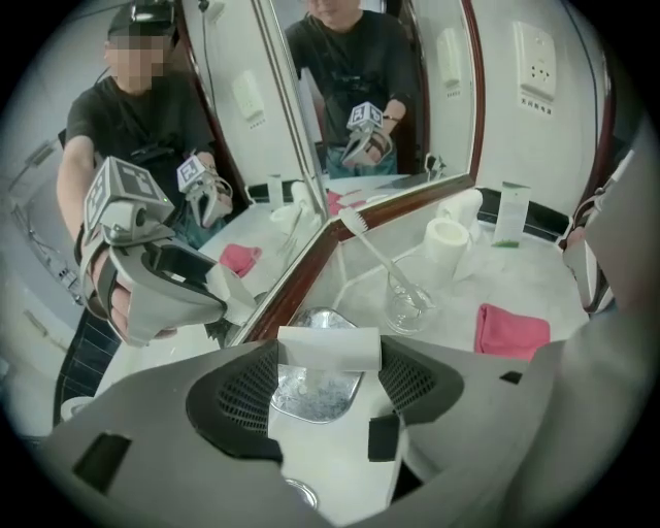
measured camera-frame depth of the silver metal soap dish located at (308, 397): 10.9 cm.
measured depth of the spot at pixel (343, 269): 25.4 cm.
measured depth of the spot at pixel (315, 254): 17.2 cm.
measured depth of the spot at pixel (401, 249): 27.9 cm.
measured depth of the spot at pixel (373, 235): 22.9 cm.
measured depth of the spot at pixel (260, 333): 12.2 cm.
